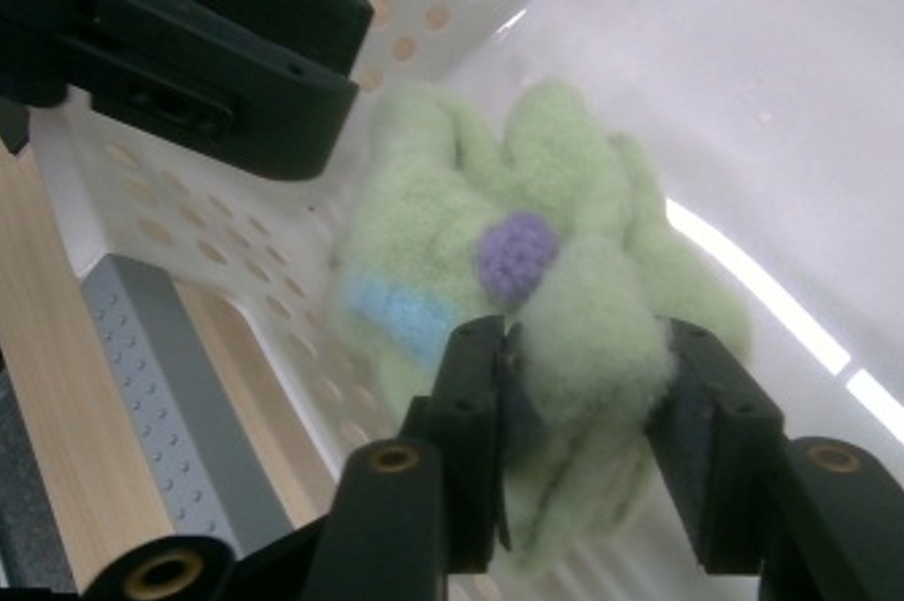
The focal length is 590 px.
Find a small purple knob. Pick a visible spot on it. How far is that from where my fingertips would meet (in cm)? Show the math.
Where the fingertips would meet: at (568, 368), depth ≈ 11.2 cm
Small purple knob: at (519, 254), depth ≈ 9.6 cm
Ahead = object depth − fingertip depth = 9.6 − 11.2 = -1.6 cm
Right of the fingertips ≈ -0.9 cm
Down from the fingertips ≈ -2.0 cm
Total distance = √(ahead² + right² + down²) = √((-1.6)² + (-0.9)² + (-2.0)²) = 2.7 cm
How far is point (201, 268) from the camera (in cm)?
14.5
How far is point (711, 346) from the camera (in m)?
0.089
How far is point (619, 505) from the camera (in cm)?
10.0
